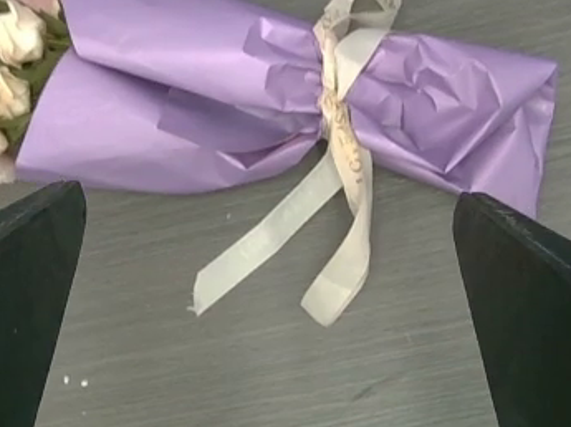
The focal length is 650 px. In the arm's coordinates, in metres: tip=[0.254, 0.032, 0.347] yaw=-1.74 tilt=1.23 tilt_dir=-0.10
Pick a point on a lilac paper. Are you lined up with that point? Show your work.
Lilac paper: pixel (184, 88)
Going straight down, the gripper lands at: (367, 312)
Gap right in the picture ≈ -0.117 m
Gap up in the picture ≈ 0.148 m
Picture right, in the arm's axes = (cos(yaw), sin(yaw)) = (cos(-1.74), sin(-1.74)) = (-0.168, -0.986)
Picture up, in the arm's axes = (-sin(yaw), cos(yaw)) = (0.986, -0.168)
Move = gap right · picture right + gap up · picture up = -0.117 · (-0.168, -0.986) + 0.148 · (0.986, -0.168) = (0.166, 0.090) m
New position = tip + move = (0.254, 0.032) + (0.166, 0.090) = (0.420, 0.122) m
Length of the move = √(0.166² + 0.090²) = 0.189 m
Lined up (within 0.02 m)? 0.189 ≥ 0.02, so no
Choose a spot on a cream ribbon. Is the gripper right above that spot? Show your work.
Cream ribbon: pixel (346, 166)
Going straight down, the gripper lands at: (367, 312)
Gap right in the picture ≈ -0.005 m
Gap up in the picture ≈ 0.091 m
Picture right, in the arm's axes = (cos(yaw), sin(yaw)) = (cos(-1.74), sin(-1.74)) = (-0.168, -0.986)
Picture up, in the arm's axes = (-sin(yaw), cos(yaw)) = (0.986, -0.168)
Move = gap right · picture right + gap up · picture up = -0.005 · (-0.168, -0.986) + 0.091 · (0.986, -0.168) = (0.091, -0.010) m
New position = tip + move = (0.254, 0.032) + (0.091, -0.010) = (0.345, 0.022) m
Length of the move = √(0.091² + (-0.010)²) = 0.092 m
Lined up (within 0.02 m)? 0.092 ≥ 0.02, so no
